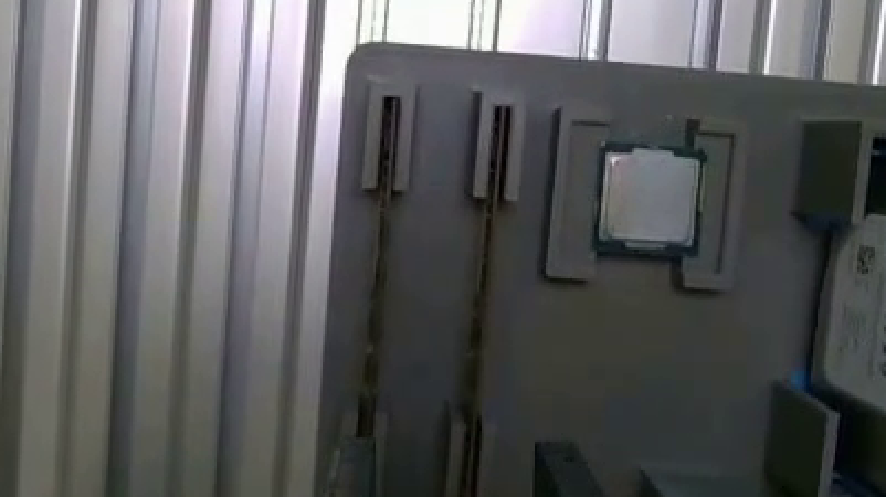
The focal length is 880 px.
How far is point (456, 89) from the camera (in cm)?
29.9
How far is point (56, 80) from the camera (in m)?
0.306
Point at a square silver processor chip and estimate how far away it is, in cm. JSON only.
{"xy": [646, 180], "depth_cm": 29.2}
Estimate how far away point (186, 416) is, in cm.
31.5
